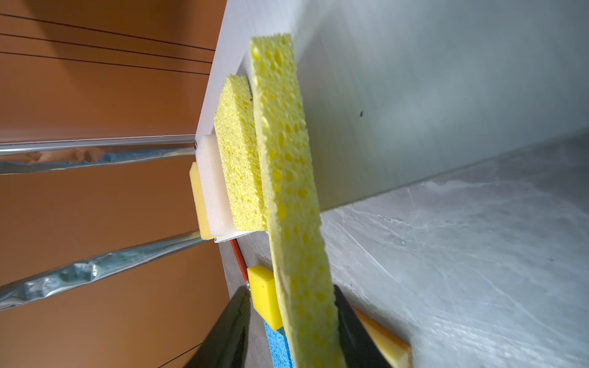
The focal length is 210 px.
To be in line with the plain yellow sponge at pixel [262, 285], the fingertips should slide 1.5 inches to the left.
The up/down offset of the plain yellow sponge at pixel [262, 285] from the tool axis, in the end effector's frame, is 8.0 inches down.
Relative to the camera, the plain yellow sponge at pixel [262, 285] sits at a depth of 12.9 inches.
